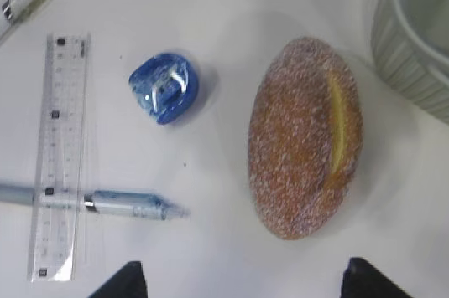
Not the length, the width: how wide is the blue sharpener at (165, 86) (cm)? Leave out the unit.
4.1

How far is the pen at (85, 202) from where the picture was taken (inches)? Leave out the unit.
10.5

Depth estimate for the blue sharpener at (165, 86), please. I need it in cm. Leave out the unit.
25.6

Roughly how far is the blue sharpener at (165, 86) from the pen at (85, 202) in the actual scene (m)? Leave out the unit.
0.091

